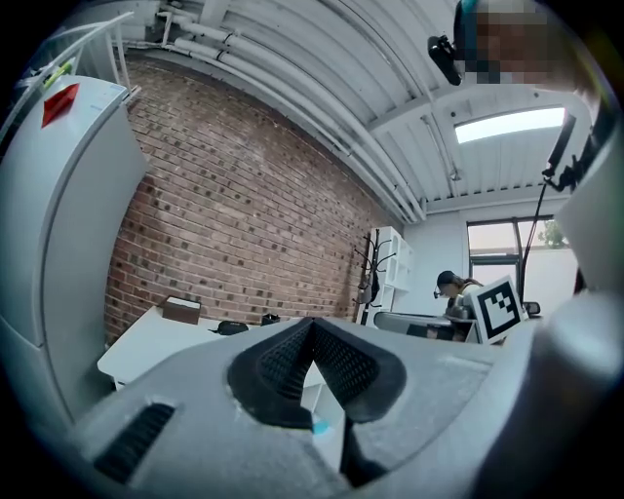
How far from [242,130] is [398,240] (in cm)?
197.9

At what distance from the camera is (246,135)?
93.6 centimetres

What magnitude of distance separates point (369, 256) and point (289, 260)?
1026 mm

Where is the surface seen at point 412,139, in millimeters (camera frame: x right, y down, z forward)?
(1239, -1298, 1361)

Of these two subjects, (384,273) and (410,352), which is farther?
(384,273)

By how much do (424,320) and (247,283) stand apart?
3.258 ft

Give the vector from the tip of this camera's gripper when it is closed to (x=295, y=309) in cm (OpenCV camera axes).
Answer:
(-14.0, 47.8, 104.2)

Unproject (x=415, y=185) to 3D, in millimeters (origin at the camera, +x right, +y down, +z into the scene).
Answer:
(1732, -997, 2055)

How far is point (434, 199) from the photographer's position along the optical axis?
2.189 metres

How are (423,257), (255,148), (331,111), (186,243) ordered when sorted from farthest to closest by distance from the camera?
(423,257) > (331,111) > (255,148) > (186,243)

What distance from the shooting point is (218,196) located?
0.838 meters

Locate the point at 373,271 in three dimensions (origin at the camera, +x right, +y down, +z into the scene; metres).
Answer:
(0.566, 0.239, 1.272)

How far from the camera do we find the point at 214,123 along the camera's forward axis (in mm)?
776

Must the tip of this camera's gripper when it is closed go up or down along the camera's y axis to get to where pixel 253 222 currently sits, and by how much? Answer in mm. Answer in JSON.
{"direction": "up", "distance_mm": 211}

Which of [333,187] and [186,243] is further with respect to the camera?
[333,187]

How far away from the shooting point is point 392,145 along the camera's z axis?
1.532 meters

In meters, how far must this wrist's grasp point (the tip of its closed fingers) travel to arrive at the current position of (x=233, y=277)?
0.943

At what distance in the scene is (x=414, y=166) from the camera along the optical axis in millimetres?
1716

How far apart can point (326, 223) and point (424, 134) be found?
1635mm

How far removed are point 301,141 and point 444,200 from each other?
2.613 meters

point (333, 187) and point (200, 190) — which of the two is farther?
point (333, 187)

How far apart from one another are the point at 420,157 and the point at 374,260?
1.622 m

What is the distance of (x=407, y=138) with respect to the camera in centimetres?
137.8

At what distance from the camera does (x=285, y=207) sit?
1135 mm

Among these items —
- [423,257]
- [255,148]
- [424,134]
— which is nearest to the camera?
[255,148]

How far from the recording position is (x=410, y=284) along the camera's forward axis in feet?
6.884

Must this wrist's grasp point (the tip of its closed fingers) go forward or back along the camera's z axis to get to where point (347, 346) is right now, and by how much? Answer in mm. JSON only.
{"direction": "back", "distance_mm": 43}
